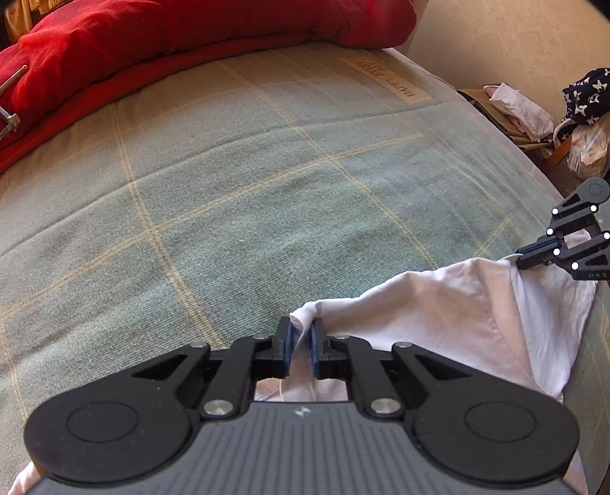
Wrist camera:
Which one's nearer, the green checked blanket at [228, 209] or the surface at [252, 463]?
The surface at [252, 463].
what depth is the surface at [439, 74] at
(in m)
Around 1.204 m.
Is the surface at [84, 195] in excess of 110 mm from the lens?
Yes.
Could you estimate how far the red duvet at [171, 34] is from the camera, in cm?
Around 25.1 cm.
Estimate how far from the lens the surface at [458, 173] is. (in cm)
Around 28.3 cm.
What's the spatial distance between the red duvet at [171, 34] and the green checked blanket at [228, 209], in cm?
Around 28.0 cm.
